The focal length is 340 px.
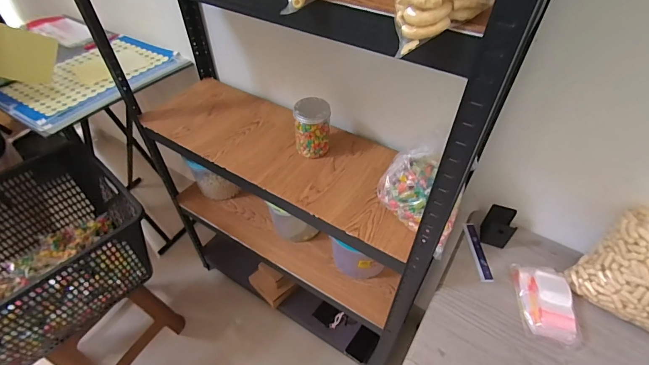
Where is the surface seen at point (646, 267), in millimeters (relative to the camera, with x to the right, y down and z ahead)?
(580, 153, 607)

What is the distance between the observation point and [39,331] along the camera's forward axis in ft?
2.788

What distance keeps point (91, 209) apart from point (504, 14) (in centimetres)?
134.8

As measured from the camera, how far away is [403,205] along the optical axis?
0.693 metres

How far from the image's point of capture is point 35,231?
1096 mm

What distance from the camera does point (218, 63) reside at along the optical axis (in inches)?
43.88

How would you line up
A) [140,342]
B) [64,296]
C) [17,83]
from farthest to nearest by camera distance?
[140,342], [17,83], [64,296]

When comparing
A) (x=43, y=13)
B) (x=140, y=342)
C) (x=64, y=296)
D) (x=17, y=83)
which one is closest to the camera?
(x=64, y=296)

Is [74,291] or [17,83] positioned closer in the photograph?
[74,291]

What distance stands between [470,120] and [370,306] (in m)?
0.728

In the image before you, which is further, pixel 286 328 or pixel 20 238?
pixel 286 328

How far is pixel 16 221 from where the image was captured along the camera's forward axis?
108.0cm

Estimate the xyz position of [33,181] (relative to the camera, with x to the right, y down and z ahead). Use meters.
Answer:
(-0.973, -0.002, 1.127)

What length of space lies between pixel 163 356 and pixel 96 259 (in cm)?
78.5

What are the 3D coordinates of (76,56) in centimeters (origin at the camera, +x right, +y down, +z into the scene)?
(-87.5, -44.5, 119.0)

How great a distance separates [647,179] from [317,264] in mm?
818

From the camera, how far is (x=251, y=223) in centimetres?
121.2

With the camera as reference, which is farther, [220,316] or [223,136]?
[220,316]

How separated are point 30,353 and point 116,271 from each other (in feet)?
0.910

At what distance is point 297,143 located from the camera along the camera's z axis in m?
0.878

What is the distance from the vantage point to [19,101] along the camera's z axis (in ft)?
3.290

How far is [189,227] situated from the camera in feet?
4.774

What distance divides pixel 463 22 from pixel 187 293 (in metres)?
1.609
